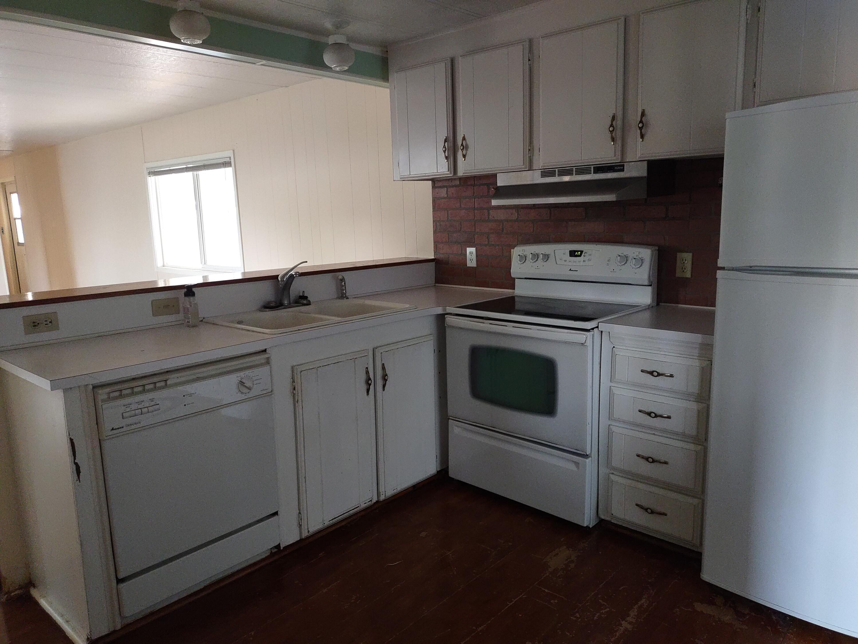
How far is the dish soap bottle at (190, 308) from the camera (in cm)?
258.5
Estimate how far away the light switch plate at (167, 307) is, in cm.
265.6
